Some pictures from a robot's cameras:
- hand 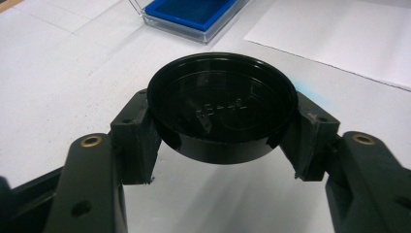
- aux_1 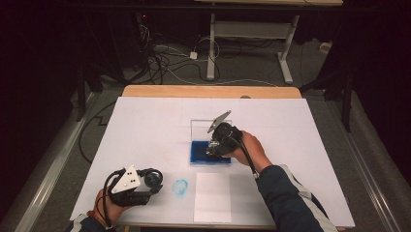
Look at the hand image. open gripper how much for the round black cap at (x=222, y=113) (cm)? 4.8 cm
